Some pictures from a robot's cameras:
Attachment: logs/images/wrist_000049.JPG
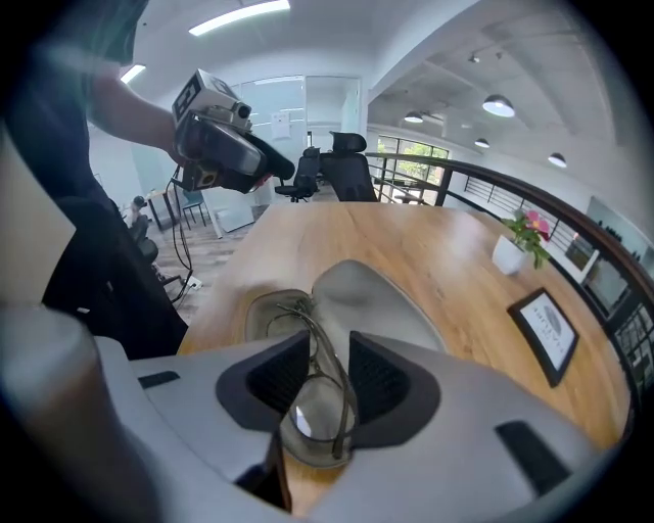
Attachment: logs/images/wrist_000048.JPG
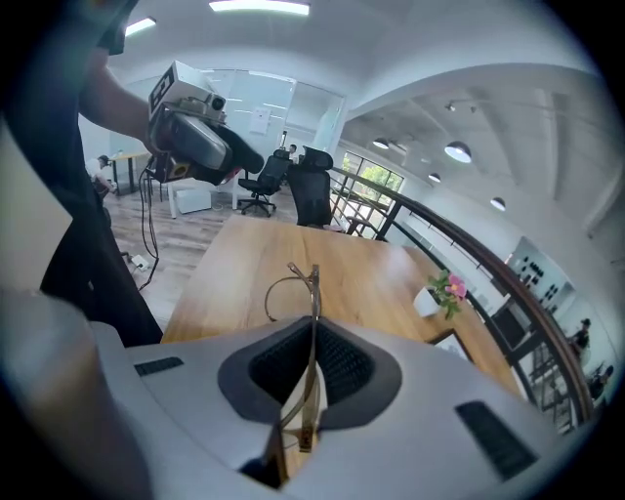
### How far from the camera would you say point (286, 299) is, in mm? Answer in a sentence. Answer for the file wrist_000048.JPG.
From where the picture was taken, point (286, 299) is about 288 millimetres away.

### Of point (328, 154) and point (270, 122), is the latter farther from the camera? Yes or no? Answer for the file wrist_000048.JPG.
Yes.

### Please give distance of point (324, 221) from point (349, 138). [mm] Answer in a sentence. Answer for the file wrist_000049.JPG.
The 3D distance between point (324, 221) and point (349, 138) comes to 1002 millimetres.

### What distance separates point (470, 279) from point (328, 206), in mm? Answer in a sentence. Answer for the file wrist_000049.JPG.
Point (328, 206) lies at a distance from point (470, 279) of about 420 millimetres.

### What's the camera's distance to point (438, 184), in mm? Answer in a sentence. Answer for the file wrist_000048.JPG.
The estimated depth of point (438, 184) from the camera is 4747 millimetres.

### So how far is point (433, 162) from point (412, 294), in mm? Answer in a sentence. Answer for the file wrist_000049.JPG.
The distance separating point (433, 162) and point (412, 294) is roughly 1377 millimetres.

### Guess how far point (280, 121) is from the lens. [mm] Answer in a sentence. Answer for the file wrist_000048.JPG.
The depth of point (280, 121) is 2150 millimetres.

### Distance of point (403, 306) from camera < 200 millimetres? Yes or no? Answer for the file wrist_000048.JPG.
No.

